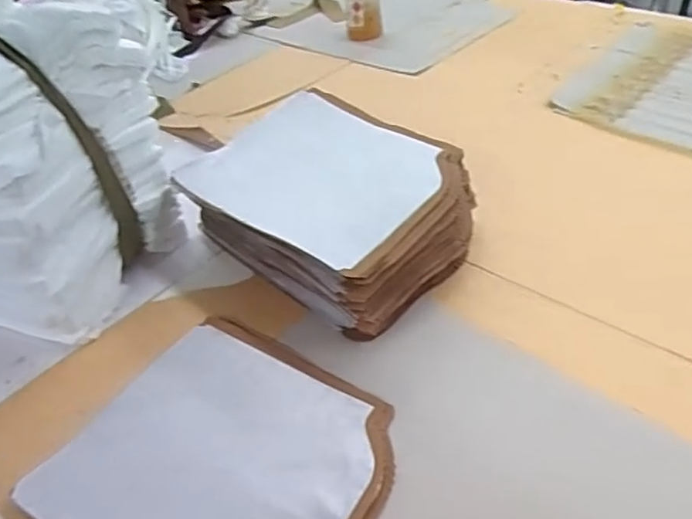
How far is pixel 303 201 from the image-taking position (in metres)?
0.605

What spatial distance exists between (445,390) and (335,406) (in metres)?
0.096

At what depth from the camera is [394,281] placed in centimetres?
55.3

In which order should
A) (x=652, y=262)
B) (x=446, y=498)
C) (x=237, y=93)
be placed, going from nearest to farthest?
1. (x=446, y=498)
2. (x=652, y=262)
3. (x=237, y=93)

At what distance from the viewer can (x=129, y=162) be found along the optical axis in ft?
1.921

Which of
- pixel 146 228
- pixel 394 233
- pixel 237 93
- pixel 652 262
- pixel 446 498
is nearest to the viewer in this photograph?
pixel 446 498

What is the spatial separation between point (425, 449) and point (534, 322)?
0.571 ft

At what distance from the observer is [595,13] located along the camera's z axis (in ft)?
3.750

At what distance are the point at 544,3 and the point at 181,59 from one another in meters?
0.704

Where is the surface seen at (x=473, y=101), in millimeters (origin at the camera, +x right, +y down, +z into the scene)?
(187, -233, 905)

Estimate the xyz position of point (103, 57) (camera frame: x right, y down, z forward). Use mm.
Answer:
(-212, -177, 545)

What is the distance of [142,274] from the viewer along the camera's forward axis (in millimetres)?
652

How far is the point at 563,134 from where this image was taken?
837 millimetres

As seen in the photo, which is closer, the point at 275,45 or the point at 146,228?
the point at 146,228

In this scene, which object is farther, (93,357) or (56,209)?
(93,357)

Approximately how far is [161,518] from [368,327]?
0.740 feet

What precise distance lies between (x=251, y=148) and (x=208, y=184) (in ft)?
0.241

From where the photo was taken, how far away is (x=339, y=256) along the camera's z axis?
54.1 centimetres

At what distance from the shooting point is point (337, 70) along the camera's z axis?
103.8cm

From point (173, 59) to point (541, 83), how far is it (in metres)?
0.653

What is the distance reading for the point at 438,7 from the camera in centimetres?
121.6

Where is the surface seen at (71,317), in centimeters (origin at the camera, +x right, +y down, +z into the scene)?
(-24.6, 5.2, 55.8)
